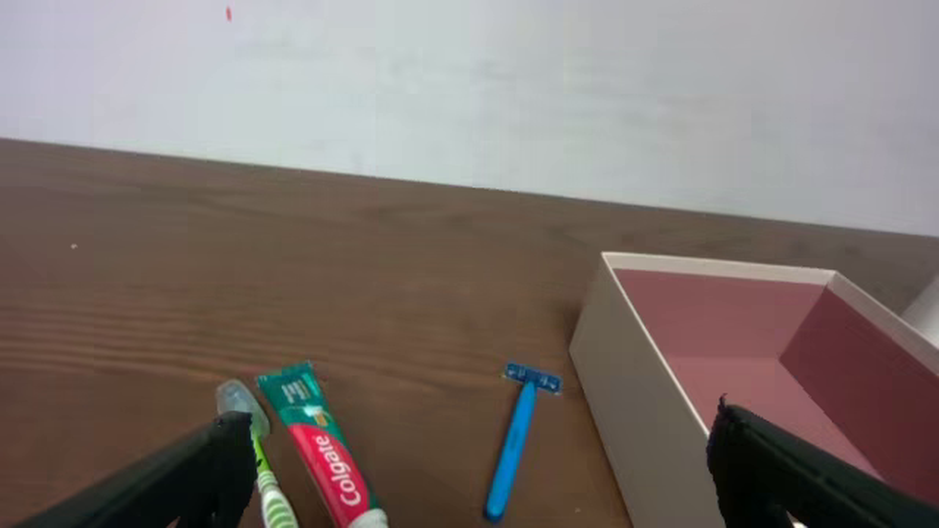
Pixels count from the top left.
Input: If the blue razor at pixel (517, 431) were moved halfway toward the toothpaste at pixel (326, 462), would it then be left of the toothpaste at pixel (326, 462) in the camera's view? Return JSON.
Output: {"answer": "no"}
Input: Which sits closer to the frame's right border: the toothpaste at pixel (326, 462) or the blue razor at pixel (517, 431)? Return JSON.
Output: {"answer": "the blue razor"}
